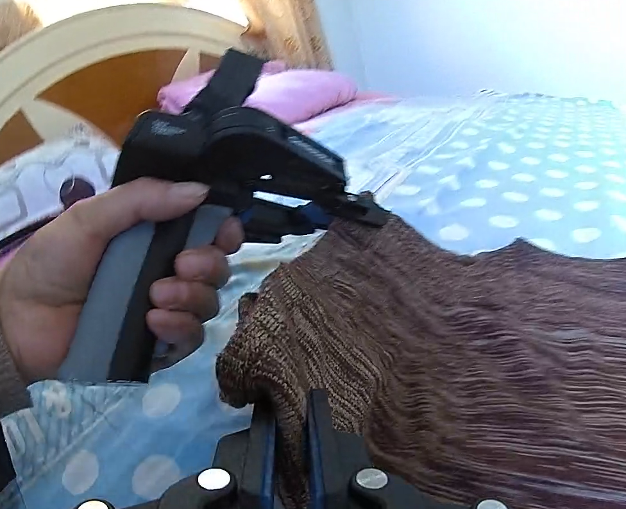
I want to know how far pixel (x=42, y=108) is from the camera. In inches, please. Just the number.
34.5

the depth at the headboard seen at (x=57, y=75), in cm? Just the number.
88.9

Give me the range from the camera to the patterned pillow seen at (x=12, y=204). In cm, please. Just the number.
60.1

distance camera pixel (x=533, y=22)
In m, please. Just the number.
1.549

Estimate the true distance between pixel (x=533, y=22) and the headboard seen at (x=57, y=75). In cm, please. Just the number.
210.3

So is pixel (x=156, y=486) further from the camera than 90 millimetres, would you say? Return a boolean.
true

